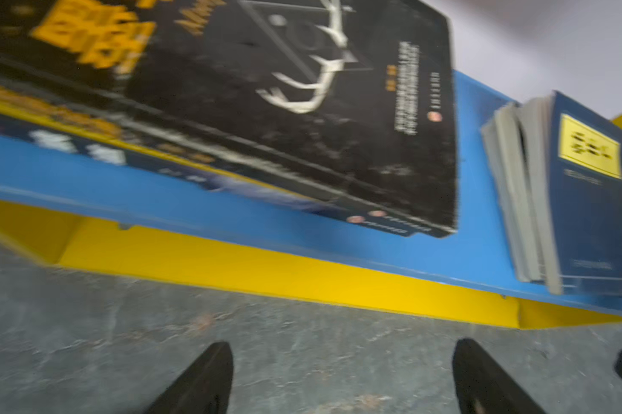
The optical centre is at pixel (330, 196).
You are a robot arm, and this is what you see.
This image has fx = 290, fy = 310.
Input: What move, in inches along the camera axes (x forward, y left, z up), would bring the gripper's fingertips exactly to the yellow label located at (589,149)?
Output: (5.1, -7.7, 3.3)
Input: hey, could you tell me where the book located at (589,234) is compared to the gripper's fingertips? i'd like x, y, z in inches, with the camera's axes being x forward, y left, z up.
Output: (4.3, -7.1, 1.0)
